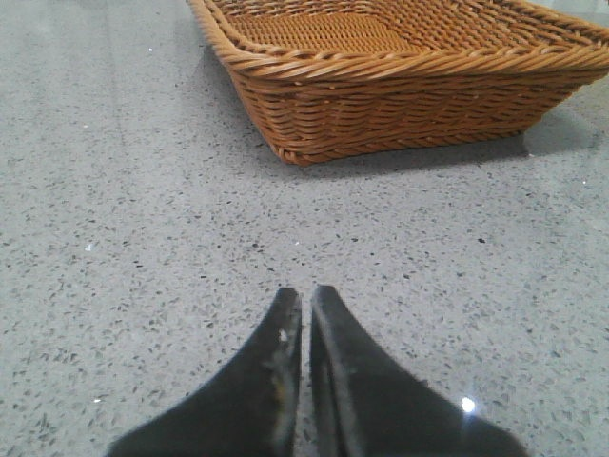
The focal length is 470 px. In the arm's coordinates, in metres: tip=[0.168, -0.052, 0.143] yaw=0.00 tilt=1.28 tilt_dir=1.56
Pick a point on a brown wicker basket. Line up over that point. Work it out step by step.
Brown wicker basket: at (400, 105)
Where the gripper would land: (290, 426)
Gap right in the image ≈ 0.048 m
Gap up in the image ≈ 0.148 m
Image right, in the arm's axes = (cos(yaw), sin(yaw)) = (cos(0.00), sin(0.00)) = (1.000, 0.000)
Image up, in the arm's axes = (-sin(yaw), cos(yaw)) = (0.000, 1.000)
Move = gap right × image right + gap up × image up = 0.048 × (1.000, 0.000) + 0.148 × (0.000, 1.000) = (0.048, 0.148) m
New position = tip + move = (0.168, -0.052) + (0.048, 0.148) = (0.216, 0.096) m
Length of the move = √(0.048² + 0.148²) = 0.156 m
Lined up already (within 0.02 m)? 0.156 ≥ 0.02, so no
